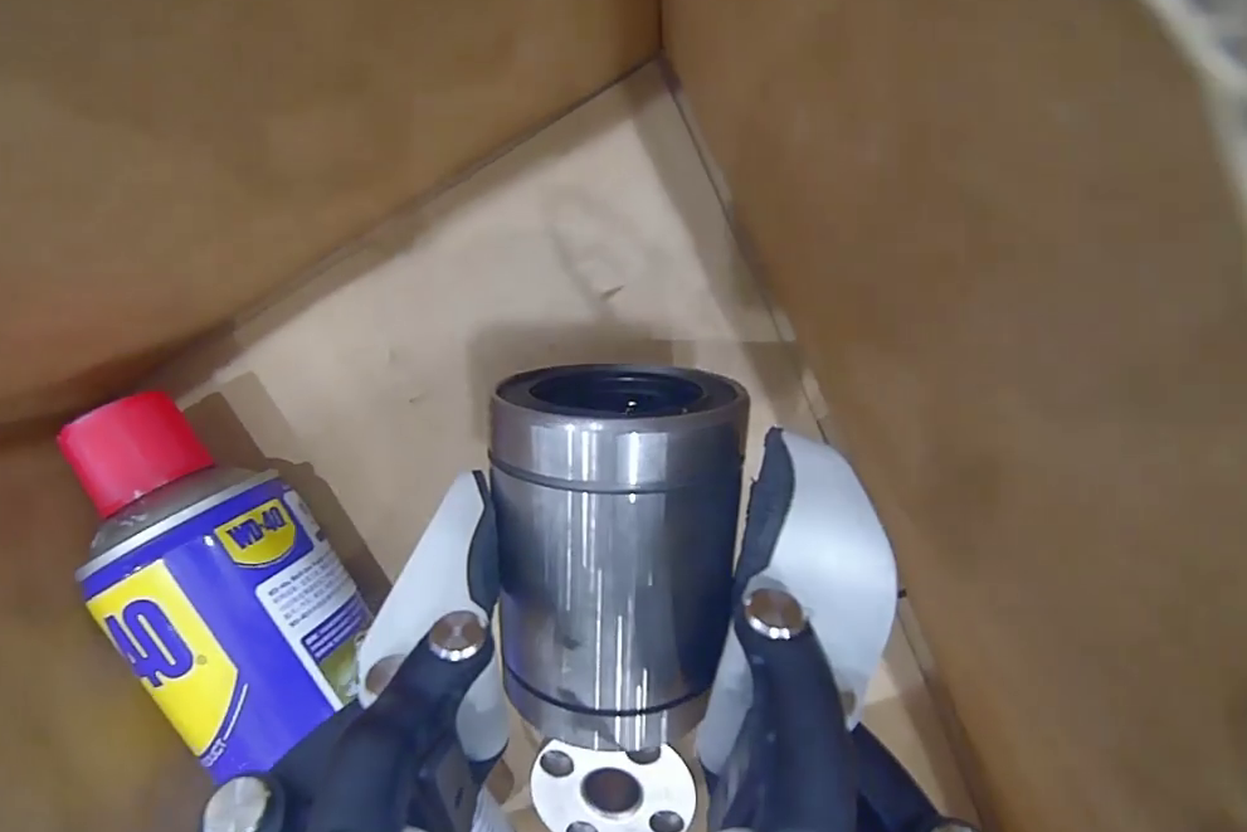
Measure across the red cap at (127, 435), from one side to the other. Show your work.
True span: about 2.6 cm
Edge pixels: (111, 402), (153, 488)
Span in pixels = sqrt((153 - 111)^2 + (488 - 402)^2) = 96 px
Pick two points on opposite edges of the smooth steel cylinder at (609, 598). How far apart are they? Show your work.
True span: about 7.7 cm
Edge pixels: (601, 747), (622, 365)
Span in pixels = sqrt((622 - 601)^2 + (747 - 365)^2) = 383 px
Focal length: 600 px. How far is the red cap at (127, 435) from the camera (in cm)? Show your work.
Distance = focal length * true span / span in pixels = 600 * 2.6 / 96 = 16.2 cm
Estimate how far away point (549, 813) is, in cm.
19.4
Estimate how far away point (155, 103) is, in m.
0.081
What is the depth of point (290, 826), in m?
0.071
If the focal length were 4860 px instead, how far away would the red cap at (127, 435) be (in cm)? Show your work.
Distance = focal length * true span / span in pixels = 4860 * 2.6 / 96 = 131.6 cm
